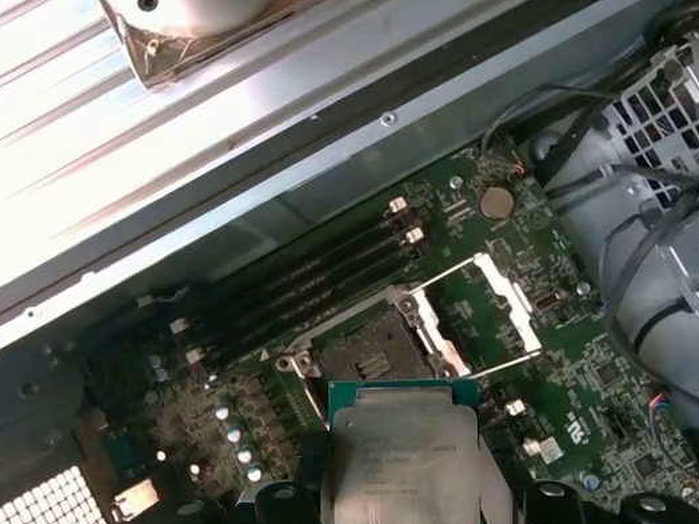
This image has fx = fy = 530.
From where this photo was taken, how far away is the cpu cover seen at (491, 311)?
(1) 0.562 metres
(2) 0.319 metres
2
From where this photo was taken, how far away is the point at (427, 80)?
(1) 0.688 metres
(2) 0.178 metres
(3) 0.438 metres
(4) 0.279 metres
2
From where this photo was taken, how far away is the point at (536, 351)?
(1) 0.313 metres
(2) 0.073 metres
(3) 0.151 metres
1
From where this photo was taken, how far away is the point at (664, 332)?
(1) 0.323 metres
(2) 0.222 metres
1
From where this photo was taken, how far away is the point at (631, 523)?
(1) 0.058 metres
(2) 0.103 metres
2
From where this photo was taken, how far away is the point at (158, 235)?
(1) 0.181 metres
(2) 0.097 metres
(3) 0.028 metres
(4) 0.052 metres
1
